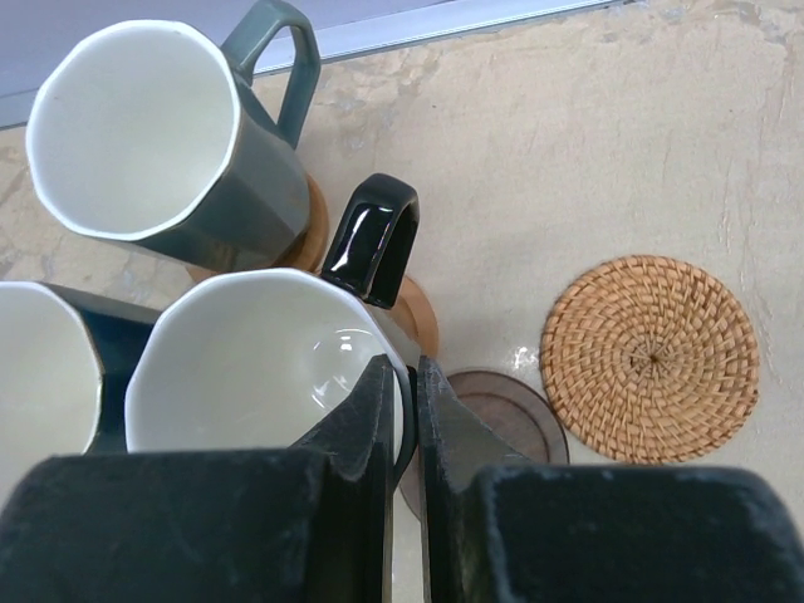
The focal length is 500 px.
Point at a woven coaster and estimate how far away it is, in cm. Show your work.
Position in the image: (651, 357)
Endpoints: (540, 359), (758, 359)
Span in the image = 758 − 540 = 218 px
Real span ≈ 10.8 cm
Depth = focal length × real span ÷ span in the image = 500 × 10.8 ÷ 218 = 24.8 cm
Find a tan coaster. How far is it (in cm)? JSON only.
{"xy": [305, 254], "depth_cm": 28.0}
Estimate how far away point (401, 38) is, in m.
0.30
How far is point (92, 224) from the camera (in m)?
0.17
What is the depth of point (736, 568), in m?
0.03
